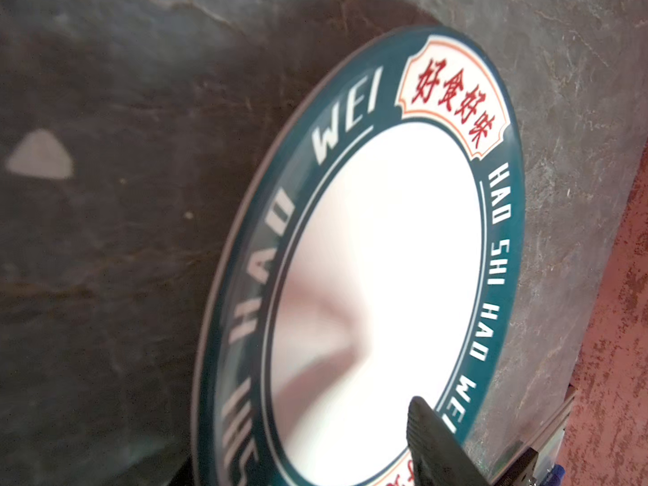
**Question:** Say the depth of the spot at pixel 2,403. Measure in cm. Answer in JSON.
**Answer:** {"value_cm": 6.1}

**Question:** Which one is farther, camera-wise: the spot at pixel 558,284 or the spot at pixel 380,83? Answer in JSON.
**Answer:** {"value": "spot at pixel 558,284"}

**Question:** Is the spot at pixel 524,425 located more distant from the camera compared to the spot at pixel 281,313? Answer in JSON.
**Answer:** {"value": true}

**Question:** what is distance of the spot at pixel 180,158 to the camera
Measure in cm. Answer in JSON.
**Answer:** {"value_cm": 7.1}

